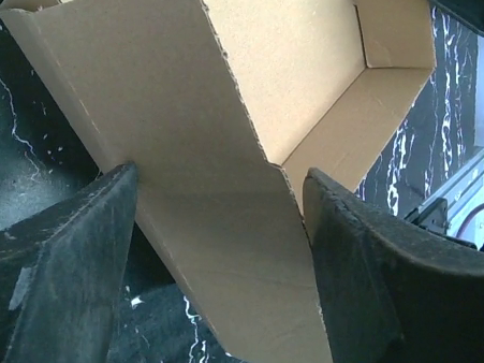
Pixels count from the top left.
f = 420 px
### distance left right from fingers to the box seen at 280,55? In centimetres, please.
right: 4.2

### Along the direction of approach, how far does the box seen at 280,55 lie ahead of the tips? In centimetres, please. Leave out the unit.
14.6

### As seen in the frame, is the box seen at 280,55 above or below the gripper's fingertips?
above

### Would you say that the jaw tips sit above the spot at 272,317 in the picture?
yes

